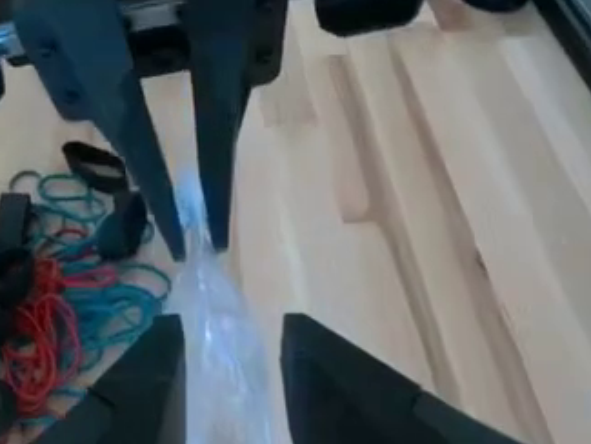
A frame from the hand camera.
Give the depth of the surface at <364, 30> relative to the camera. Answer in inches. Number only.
8.8
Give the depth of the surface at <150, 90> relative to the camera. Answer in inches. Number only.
19.6
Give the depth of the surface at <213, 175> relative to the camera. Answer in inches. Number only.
6.4
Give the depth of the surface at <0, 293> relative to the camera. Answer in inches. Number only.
12.8
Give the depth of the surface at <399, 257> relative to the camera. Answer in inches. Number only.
16.6
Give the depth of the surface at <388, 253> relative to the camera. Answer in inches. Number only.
16.6
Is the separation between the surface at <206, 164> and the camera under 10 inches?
Yes.
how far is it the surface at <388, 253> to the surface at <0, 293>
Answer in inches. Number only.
10.0
